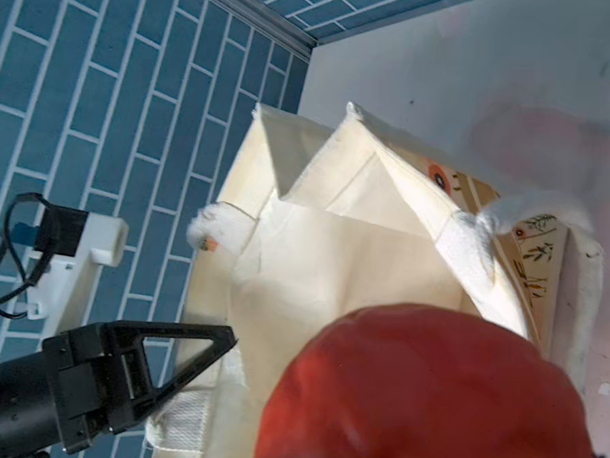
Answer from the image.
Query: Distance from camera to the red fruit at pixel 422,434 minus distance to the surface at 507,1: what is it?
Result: around -17.7in
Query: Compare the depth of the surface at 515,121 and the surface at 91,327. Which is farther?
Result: the surface at 515,121
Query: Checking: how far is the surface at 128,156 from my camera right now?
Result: around 29.7in
